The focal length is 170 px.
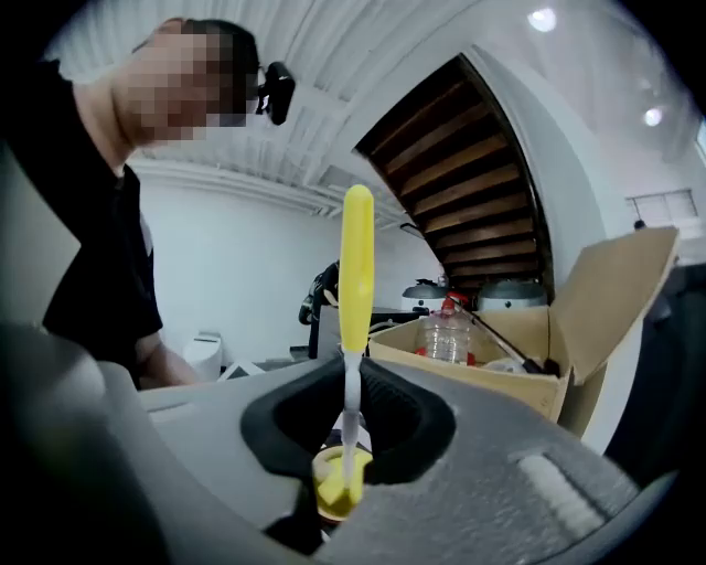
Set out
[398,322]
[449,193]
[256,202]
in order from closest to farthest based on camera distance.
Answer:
[398,322] < [449,193] < [256,202]

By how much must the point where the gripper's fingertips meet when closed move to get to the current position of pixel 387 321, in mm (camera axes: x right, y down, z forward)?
(212, 221, 872)

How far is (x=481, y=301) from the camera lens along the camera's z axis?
3.496 feet

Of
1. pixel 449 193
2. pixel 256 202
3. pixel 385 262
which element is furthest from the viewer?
pixel 385 262

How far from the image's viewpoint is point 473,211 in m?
1.395

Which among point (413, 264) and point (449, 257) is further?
point (413, 264)

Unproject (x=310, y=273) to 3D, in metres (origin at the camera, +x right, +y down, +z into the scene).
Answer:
(-0.660, -0.052, 2.483)

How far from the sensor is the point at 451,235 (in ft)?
5.999

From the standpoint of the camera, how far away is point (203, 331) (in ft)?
5.431

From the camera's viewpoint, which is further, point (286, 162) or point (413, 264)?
point (413, 264)

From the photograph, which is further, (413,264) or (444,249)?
(413,264)

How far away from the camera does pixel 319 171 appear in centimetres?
171.7

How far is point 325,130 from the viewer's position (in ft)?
4.249

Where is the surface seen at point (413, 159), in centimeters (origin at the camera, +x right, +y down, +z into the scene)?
(55.3, -109.4, 131.9)

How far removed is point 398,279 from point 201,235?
345.7 cm

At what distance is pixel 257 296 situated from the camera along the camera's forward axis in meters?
2.073

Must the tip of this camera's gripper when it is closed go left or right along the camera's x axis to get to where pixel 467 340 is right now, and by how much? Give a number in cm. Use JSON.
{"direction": "right", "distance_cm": 44.6}

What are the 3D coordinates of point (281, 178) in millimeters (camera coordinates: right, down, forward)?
(-1056, -1442, 2123)

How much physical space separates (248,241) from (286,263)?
614 millimetres

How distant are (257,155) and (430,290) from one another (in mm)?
2486

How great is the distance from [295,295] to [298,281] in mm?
201

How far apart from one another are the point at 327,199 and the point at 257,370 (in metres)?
2.450

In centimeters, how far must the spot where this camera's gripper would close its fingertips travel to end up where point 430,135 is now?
173.2

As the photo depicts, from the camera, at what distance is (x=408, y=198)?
174.9 centimetres

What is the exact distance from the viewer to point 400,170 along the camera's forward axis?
1502 millimetres

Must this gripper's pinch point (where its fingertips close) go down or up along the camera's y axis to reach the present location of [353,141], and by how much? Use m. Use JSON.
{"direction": "up", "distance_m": 1.304}

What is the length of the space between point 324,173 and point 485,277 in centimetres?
247.0
